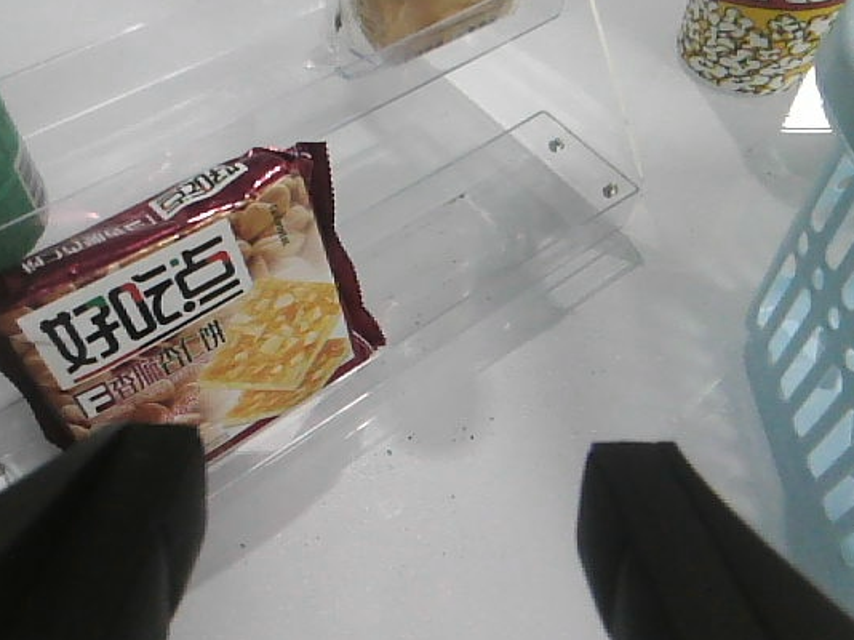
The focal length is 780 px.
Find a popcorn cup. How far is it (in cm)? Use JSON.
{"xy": [758, 16], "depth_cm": 47.6}
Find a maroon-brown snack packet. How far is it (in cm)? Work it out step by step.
Location: (203, 308)
Edges: (29, 402), (342, 248)
Size in the image = sqrt((342 - 29)^2 + (402 - 248)^2) = 349 px
True size: about 13.6 cm
Distance = focal length * true size / size in the image = 780 * 13.6 / 349 = 30.4 cm
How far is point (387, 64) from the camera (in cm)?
35.6
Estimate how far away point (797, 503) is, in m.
0.362
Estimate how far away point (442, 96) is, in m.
0.521
